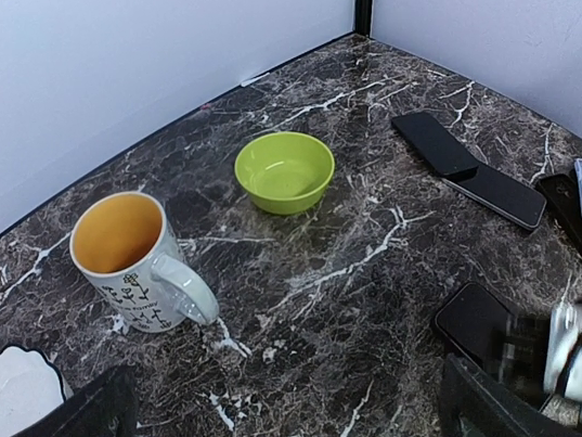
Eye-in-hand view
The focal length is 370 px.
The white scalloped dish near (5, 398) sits 37.4 cm from the gripper's fingertips.
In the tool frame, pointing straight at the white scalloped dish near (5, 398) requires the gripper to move down.
